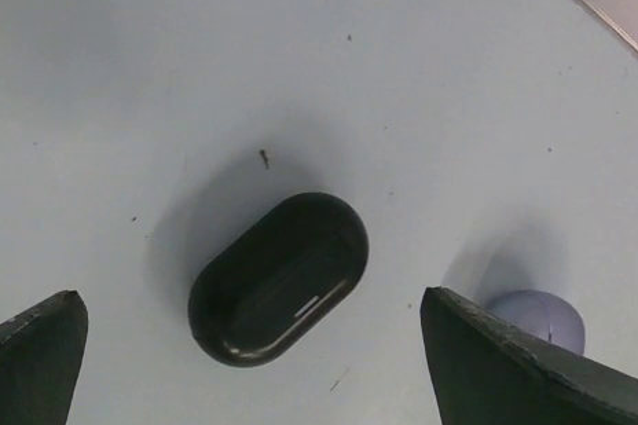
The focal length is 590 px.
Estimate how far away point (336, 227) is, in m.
0.190
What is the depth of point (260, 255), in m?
0.185
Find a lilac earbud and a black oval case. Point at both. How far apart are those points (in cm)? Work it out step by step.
Lilac earbud: pixel (530, 308), depth: about 22.7 cm
Black oval case: pixel (279, 278), depth: about 18.5 cm
Difference across the image: about 9.9 cm
Depth difference = 22.7 - 18.5 = 4.2 cm
Straight-line distance = sqrt(difference across the image^2 + depth difference^2) = sqrt(9.9^2 + 4.2^2) = 10.8 cm
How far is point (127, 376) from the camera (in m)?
0.200
